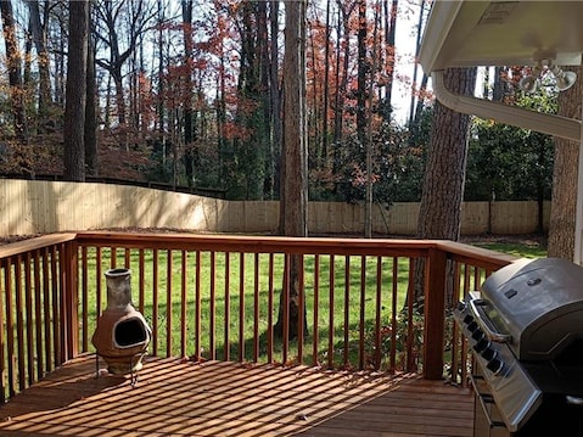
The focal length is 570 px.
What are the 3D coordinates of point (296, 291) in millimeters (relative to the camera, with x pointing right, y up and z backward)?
(51, -775, -6078)

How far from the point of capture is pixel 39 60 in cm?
1385

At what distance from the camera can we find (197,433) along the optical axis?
2854mm

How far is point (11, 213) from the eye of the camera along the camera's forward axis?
10.6m

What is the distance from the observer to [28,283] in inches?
135

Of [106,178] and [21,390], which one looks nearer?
[21,390]

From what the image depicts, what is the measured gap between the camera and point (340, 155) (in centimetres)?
1556

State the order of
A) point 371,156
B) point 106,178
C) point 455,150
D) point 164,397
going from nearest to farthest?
point 164,397 → point 455,150 → point 371,156 → point 106,178

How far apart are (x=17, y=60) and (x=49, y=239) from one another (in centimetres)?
1147

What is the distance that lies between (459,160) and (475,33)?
13.6 ft

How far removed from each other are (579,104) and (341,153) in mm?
10790

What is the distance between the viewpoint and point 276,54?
17.1 metres

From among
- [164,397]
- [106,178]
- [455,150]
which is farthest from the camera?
[106,178]

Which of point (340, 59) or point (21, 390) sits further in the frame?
point (340, 59)

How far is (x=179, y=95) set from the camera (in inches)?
670

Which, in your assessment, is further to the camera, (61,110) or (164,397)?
(61,110)

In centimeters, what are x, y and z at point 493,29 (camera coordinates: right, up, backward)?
(72, 67, -205)

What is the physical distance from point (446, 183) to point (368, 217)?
258 inches

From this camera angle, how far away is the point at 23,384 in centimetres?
336

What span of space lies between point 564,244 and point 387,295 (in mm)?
3469

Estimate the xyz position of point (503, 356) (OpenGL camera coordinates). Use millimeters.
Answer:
(629, -409, -1718)

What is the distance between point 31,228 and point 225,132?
24.4 ft

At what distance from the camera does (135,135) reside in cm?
1826
